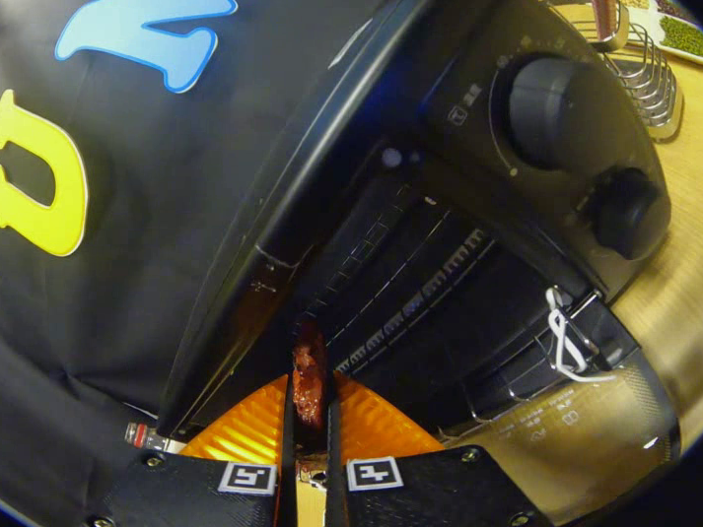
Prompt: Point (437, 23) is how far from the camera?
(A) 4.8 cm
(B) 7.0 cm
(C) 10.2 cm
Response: (A) 4.8 cm

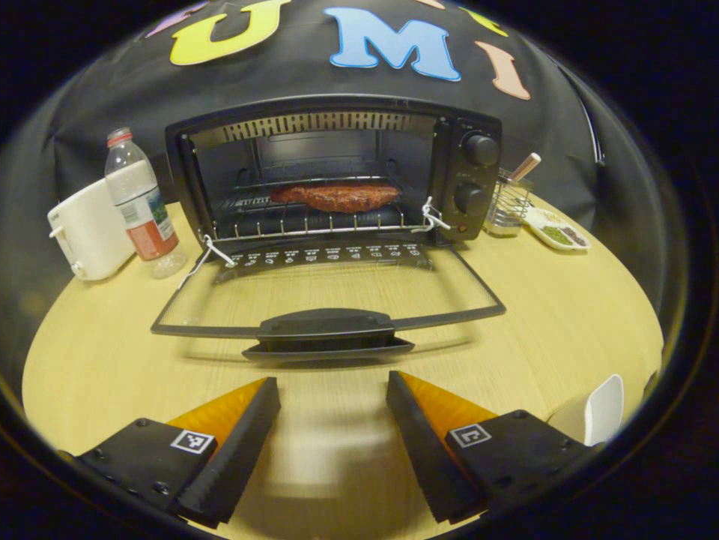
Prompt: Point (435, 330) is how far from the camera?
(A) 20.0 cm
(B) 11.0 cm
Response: (A) 20.0 cm

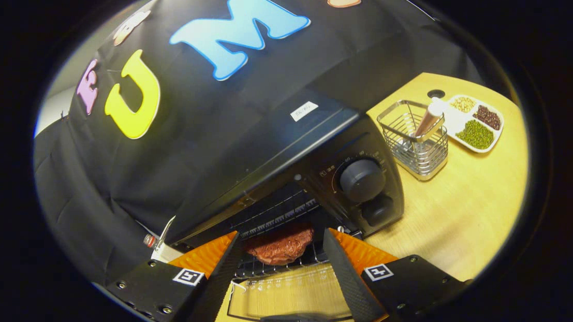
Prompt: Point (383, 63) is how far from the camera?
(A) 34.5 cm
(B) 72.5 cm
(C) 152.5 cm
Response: (A) 34.5 cm

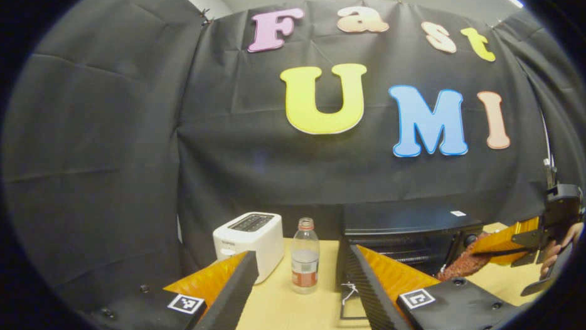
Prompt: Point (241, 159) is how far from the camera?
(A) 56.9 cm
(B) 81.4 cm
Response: (B) 81.4 cm

